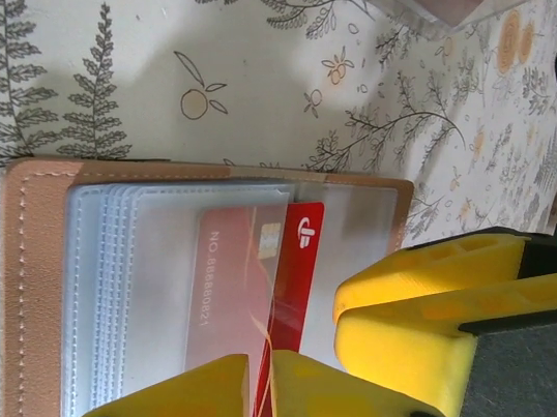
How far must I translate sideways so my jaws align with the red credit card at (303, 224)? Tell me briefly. Roughly 1.5 cm to the right.
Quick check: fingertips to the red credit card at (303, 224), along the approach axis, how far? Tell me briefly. Approximately 5.0 cm.
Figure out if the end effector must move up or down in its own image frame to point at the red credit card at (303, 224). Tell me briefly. Up, in its own frame.
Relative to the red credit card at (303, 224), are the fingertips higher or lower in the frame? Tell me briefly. In the frame, the fingertips appear lower than the red credit card at (303, 224).
